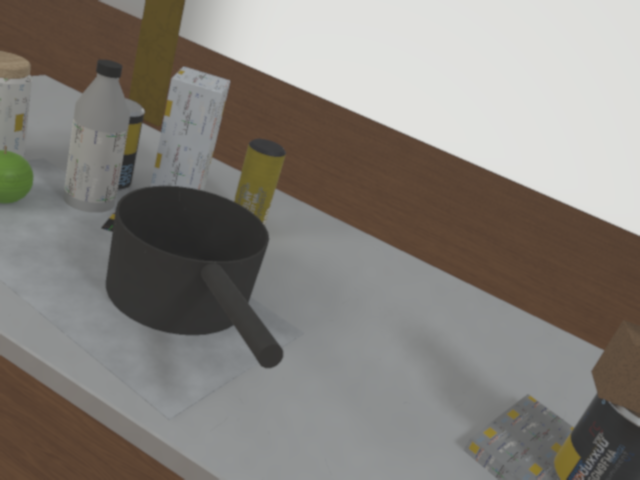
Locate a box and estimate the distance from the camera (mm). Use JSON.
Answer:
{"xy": [189, 129], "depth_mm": 846}

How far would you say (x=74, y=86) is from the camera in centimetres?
384.2

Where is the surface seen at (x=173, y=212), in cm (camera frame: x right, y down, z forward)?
(-18.1, -3.4, 77.5)

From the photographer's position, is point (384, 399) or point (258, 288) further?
point (258, 288)

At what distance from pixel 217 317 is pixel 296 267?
0.216 meters

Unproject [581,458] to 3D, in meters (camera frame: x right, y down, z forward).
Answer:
(0.249, 0.208, 0.599)

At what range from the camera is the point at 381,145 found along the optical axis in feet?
15.422

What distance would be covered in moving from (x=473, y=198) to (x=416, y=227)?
923 millimetres

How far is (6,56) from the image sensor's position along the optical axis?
32.80 inches

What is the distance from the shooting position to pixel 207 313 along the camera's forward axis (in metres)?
0.668

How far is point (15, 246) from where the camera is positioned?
721mm

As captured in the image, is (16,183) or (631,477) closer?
(631,477)

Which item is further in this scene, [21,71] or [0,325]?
[21,71]

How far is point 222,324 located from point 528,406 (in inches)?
14.19

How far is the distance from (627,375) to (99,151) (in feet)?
2.115

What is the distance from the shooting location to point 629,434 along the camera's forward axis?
564 millimetres

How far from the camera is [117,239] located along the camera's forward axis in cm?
65.6

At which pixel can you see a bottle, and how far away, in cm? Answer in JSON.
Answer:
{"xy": [97, 142], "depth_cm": 79.0}

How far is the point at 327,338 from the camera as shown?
29.50 inches
